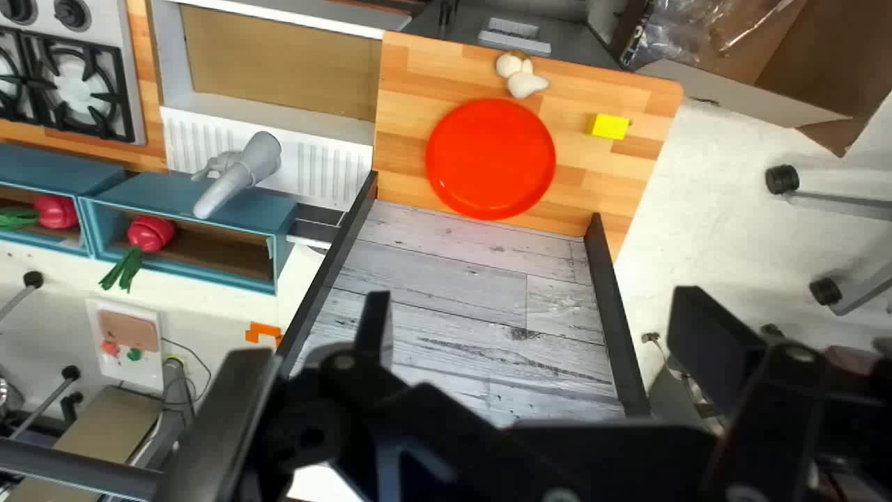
the plate range from camera (mm) = 736
breadth of the plate (mm) = 186
